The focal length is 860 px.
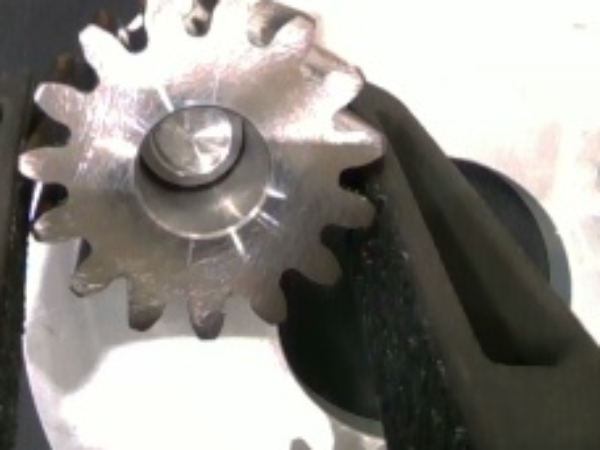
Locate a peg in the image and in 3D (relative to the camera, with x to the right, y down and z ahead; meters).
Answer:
(193, 148), at (-0.014, -0.010, 0.113)

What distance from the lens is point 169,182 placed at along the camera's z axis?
0.11 metres

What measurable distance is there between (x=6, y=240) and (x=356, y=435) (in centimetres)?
9.0

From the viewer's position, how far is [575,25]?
15.9 cm

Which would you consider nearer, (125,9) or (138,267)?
(138,267)

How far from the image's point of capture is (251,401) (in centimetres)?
15.3

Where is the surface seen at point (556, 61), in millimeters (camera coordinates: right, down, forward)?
(44, -29, 160)

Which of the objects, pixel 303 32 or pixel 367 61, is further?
pixel 367 61

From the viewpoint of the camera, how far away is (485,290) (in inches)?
3.74

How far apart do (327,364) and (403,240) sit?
0.06 meters

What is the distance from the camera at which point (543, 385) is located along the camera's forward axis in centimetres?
8.4

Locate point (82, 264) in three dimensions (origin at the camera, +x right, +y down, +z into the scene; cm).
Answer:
(-2.7, 0.5, 10.4)

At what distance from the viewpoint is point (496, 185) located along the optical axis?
16.4cm

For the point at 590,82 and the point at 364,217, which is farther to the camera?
the point at 590,82

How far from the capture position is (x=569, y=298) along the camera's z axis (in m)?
0.17

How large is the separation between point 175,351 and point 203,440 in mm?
17

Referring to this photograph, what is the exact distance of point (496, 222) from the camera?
0.10m

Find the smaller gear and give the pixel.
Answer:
(140, 222)

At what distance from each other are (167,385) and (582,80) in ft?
0.30
